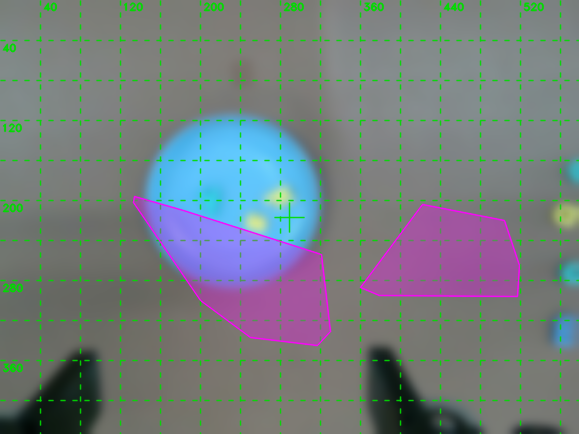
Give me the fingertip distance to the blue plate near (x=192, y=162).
38.1 cm.
